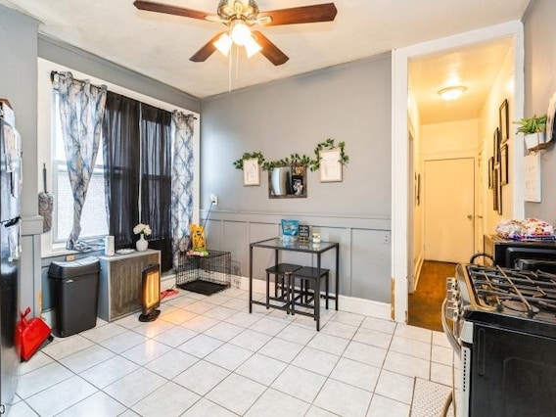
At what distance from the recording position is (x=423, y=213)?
6108 millimetres

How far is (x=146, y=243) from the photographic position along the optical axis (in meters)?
3.34

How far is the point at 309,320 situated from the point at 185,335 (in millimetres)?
1254

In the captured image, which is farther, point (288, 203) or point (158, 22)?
point (288, 203)

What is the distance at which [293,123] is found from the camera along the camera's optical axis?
3.63 meters

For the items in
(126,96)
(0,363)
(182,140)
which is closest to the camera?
(0,363)

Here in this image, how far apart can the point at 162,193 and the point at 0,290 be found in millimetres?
2367

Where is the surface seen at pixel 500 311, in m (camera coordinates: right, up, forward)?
(0.70, -0.33, 0.94)

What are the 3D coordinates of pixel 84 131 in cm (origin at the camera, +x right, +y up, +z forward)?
(-197, 78, 287)

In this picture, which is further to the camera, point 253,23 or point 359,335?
point 359,335

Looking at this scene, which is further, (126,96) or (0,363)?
(126,96)

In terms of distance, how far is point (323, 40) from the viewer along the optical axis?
281 centimetres

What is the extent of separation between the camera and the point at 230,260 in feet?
13.7

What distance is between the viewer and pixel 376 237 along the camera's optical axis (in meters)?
3.16

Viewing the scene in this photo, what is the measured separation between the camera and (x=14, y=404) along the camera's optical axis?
5.57 feet

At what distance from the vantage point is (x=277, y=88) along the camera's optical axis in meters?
3.73

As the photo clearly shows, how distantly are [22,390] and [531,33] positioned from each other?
4515mm

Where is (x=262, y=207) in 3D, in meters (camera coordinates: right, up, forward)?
(-0.21, 0.02, 3.90)

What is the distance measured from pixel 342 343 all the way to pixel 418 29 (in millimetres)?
2888

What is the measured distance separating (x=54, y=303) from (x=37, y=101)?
1852 mm

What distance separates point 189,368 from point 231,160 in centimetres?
275

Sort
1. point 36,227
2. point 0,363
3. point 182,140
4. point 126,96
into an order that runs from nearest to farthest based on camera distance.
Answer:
point 0,363 < point 36,227 < point 126,96 < point 182,140

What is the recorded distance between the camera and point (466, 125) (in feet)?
18.8
